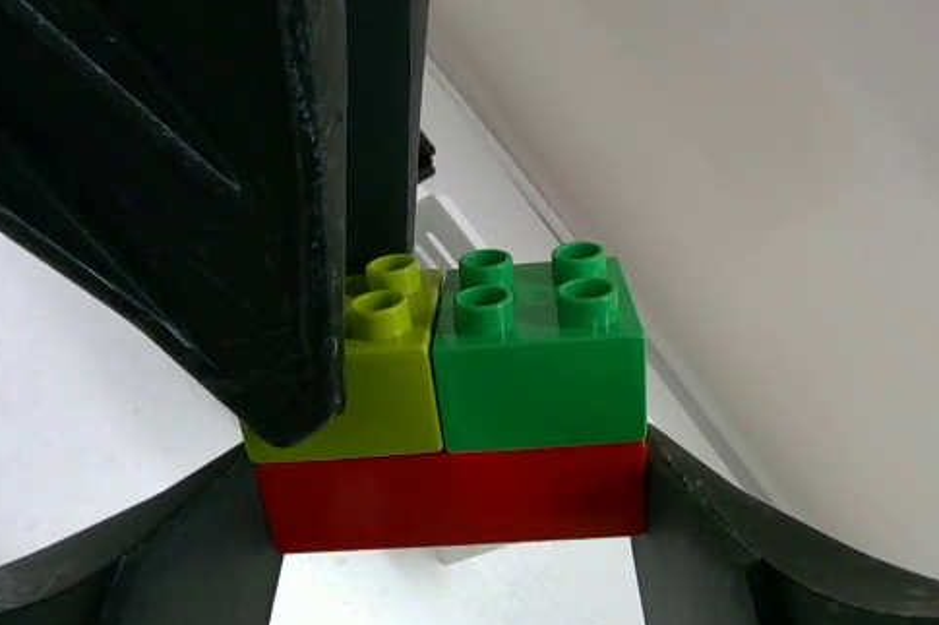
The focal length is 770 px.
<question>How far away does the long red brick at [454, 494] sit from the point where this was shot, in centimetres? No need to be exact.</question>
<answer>13 cm</answer>
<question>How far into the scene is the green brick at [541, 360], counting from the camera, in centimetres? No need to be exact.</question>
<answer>11 cm</answer>
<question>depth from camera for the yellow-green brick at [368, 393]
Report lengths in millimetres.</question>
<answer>117 mm</answer>
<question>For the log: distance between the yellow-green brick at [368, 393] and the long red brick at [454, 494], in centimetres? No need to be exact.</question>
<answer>2 cm</answer>
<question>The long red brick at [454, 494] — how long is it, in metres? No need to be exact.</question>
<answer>0.06 m</answer>
